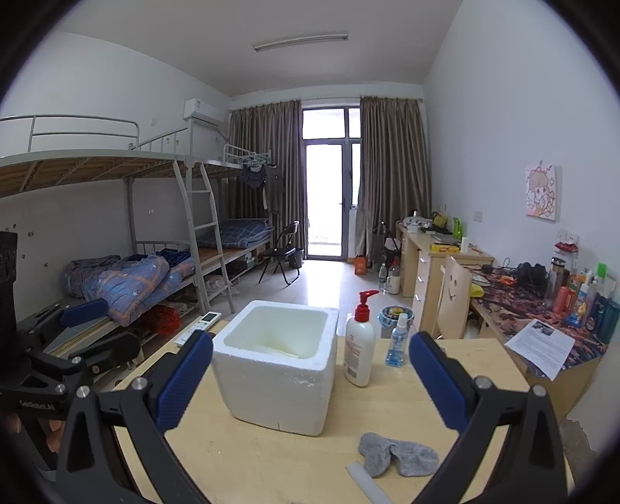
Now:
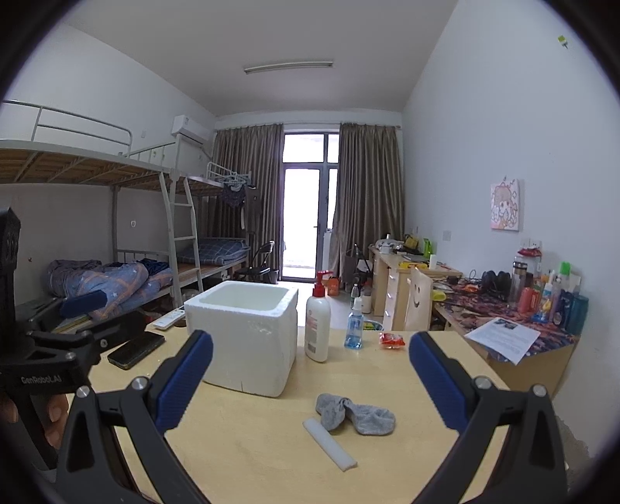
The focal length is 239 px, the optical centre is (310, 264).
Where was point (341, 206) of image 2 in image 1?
[366, 182]
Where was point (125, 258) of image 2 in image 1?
[145, 249]
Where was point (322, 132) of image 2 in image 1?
[342, 106]
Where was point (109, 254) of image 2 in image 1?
[128, 246]
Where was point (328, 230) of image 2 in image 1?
[353, 206]
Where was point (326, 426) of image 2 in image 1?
[370, 472]
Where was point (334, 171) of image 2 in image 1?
[357, 146]
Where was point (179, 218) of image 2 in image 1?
[198, 204]
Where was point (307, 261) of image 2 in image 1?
[333, 237]
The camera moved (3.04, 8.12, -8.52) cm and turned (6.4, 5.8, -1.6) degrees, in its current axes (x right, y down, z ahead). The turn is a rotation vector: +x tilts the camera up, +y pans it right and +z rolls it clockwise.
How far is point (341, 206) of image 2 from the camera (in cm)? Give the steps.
In image 1: (366, 182)
Lens distortion: small
Corrected for the turn = (366, 182) rotated by (-6.4, -5.8, 1.6) degrees = (341, 213)
Shift in y = 213 - 206 = 7 px, too small to triangulate
Estimated depth ≈ 365.9 cm
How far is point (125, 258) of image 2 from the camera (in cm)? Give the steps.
In image 1: (145, 249)
Lens distortion: too large to triangulate
Estimated depth ≈ 204.7 cm
